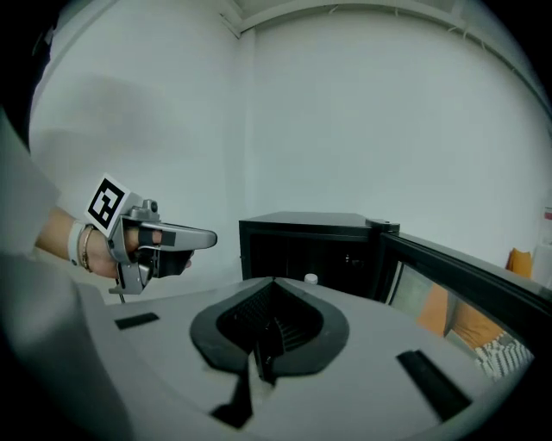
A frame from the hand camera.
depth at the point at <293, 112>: 57.5cm.
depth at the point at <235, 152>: 68.4cm.
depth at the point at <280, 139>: 62.2cm.
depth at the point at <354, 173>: 52.0cm.
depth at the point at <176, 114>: 40.4cm.
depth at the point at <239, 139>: 66.8cm.
